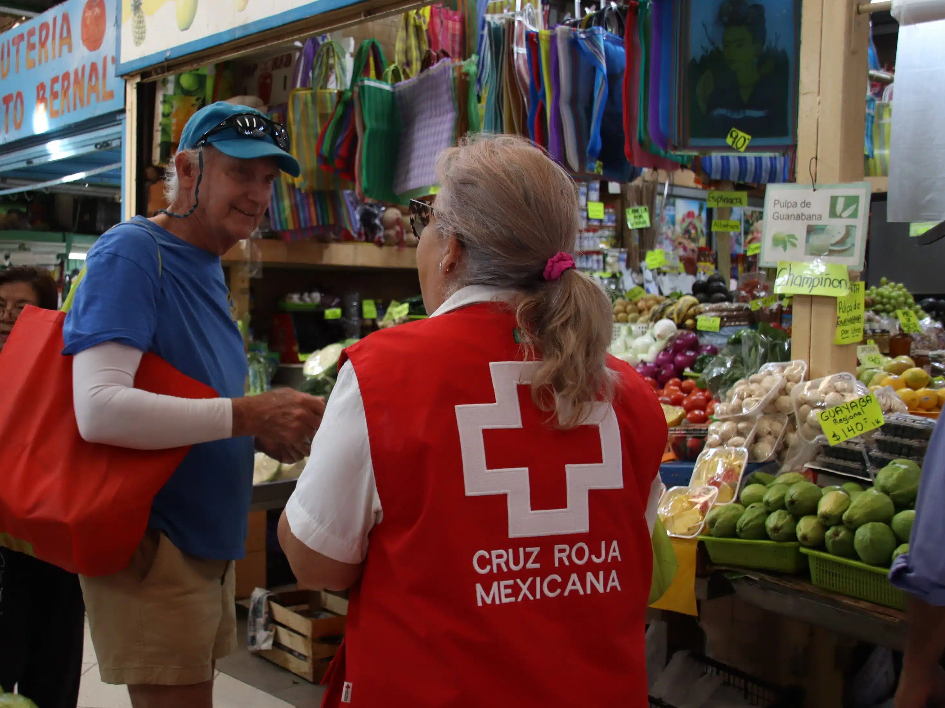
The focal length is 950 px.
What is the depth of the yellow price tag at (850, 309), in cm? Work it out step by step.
Endpoints: (851, 283), (848, 344)
True size: about 17.5 cm
Apparent size = sqrt((851 - 848)^2 + (344 - 283)^2) = 61 px
Distance from the camera = focal length * true size / apparent size = 950 * 17.5 / 61 = 272.5 cm
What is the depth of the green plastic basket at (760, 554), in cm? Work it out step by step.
Endpoints: (707, 551), (807, 558)
True size: about 23.9 cm
Apparent size = sqrt((807 - 707)^2 + (558 - 551)^2) = 100 px
Distance from the camera = focal length * true size / apparent size = 950 * 23.9 / 100 = 227.1 cm
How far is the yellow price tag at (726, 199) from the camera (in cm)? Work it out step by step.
Endpoints: (706, 199), (747, 198)
True size: about 17.2 cm
Apparent size = sqrt((747 - 706)^2 + (199 - 198)^2) = 41 px
Distance from the camera = focal length * true size / apparent size = 950 * 17.2 / 41 = 398.5 cm
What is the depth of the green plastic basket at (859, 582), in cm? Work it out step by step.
Endpoints: (800, 548), (904, 609)
True size: about 26.7 cm
Apparent size = sqrt((904 - 800)^2 + (609 - 548)^2) = 121 px
Distance from the camera = focal length * true size / apparent size = 950 * 26.7 / 121 = 209.6 cm
